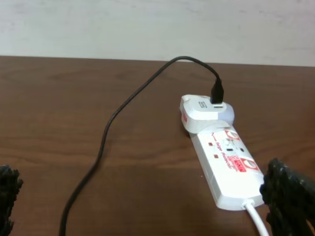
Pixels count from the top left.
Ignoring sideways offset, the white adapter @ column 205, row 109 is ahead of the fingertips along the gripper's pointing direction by 23 centimeters.
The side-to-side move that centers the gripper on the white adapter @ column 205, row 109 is 10 centimeters right.
